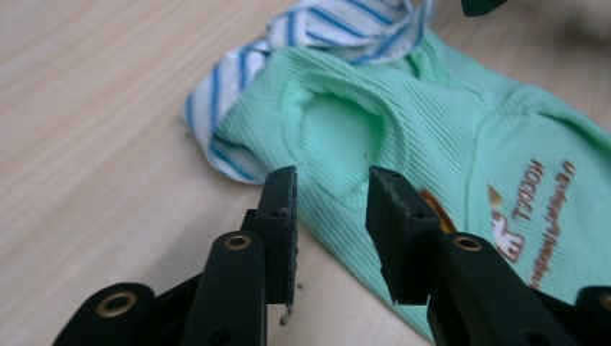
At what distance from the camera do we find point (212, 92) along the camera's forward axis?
145 millimetres

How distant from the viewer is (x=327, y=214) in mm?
141

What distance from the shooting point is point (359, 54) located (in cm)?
16.6

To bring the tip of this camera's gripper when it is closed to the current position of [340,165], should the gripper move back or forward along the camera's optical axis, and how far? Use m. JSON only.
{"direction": "forward", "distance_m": 0.042}

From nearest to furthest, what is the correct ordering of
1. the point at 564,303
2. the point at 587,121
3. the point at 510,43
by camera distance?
the point at 564,303, the point at 587,121, the point at 510,43

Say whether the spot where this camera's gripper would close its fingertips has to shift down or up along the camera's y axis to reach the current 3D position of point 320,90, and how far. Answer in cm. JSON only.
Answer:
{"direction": "up", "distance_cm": 4.8}

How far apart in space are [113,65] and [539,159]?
9.90 inches

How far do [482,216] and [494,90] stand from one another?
8.9 centimetres

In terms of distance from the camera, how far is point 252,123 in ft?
0.459

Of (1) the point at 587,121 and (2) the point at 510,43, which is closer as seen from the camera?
(1) the point at 587,121

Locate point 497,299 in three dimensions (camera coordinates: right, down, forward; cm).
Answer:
(3.3, 2.2, 5.3)

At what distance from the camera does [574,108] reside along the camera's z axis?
198 mm

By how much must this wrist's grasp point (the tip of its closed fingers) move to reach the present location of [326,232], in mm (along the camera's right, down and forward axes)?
(0, 21, 31)

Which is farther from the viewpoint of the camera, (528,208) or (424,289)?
(528,208)

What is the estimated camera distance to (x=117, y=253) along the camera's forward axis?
130 mm

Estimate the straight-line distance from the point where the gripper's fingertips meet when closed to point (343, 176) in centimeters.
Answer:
4.0

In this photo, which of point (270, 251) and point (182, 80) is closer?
point (270, 251)

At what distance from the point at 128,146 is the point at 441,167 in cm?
15.3

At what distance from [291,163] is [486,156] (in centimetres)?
11.7

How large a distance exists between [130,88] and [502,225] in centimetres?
21.0

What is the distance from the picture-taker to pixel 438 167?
154 millimetres

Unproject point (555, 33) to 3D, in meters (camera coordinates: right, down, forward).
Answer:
(0.196, -0.108, 0.242)

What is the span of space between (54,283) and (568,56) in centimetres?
34.4

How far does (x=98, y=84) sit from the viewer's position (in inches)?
6.25

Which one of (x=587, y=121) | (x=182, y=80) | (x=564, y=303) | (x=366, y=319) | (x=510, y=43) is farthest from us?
(x=510, y=43)

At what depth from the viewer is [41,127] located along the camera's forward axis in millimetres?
145

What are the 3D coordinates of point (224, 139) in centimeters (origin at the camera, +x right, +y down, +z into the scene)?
(-3.7, -1.5, 14.3)
